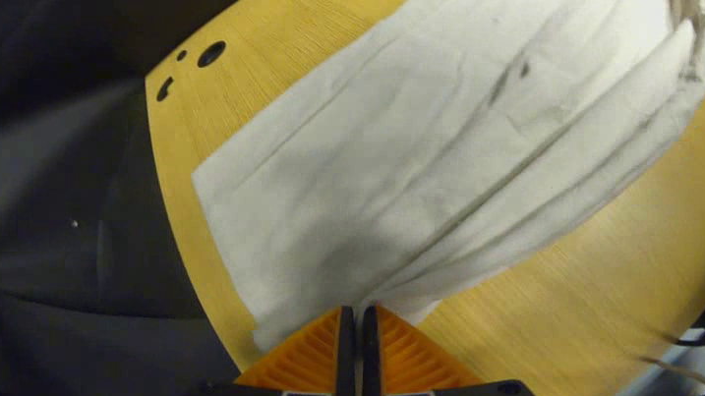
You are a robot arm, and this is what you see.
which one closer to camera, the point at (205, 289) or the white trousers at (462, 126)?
The white trousers at (462, 126), by the look of it.
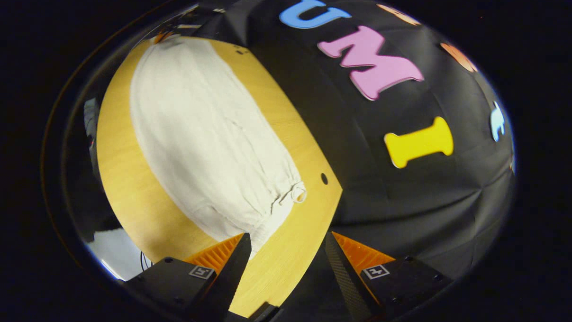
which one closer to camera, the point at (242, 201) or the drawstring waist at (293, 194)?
The point at (242, 201), by the look of it.
